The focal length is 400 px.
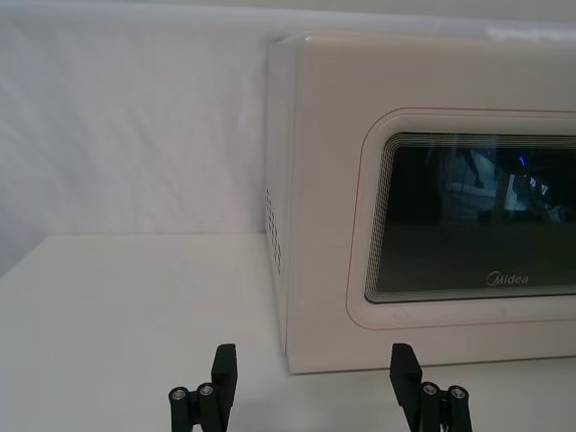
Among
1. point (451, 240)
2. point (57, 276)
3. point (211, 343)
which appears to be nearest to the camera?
point (451, 240)

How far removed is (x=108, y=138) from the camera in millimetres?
511

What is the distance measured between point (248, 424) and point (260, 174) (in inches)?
13.56

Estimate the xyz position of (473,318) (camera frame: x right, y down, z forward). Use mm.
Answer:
(142, 79, 301)

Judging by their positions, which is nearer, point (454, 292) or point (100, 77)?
point (454, 292)

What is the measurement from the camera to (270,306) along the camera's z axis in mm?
413

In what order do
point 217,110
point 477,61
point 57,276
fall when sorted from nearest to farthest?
point 477,61 < point 57,276 < point 217,110

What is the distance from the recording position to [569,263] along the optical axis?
300 mm

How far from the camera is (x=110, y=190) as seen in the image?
53.9cm

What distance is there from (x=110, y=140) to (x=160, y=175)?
0.244 feet

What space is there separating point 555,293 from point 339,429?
0.199 metres

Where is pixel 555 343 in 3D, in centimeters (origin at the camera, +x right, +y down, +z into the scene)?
(22.0, 10.5, 32.2)

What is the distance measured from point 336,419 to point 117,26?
46.7cm

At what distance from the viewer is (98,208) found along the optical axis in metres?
0.546

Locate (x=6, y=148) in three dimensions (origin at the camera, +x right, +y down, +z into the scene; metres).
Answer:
(-0.355, -0.086, 0.501)

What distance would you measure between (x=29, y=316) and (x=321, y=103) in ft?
1.139

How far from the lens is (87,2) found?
0.454 meters

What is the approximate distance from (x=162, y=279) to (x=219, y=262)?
0.073 metres

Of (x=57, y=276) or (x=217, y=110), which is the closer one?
(x=57, y=276)

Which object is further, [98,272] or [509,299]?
[98,272]

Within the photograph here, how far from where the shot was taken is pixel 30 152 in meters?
0.507

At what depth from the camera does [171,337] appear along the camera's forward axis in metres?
0.363

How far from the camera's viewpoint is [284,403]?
0.290 meters
